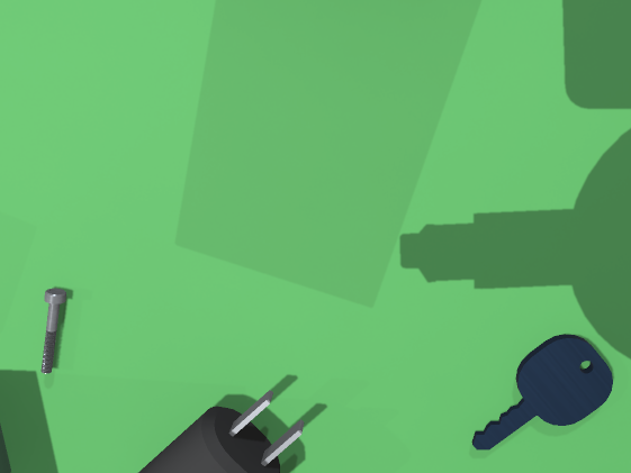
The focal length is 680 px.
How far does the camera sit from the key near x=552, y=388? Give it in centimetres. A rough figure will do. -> 20
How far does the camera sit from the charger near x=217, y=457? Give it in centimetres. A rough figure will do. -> 19
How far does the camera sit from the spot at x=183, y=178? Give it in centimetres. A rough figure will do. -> 20
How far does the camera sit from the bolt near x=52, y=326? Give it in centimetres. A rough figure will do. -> 21
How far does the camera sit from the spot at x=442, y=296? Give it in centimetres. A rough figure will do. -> 20
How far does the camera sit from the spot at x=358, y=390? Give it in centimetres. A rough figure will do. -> 21
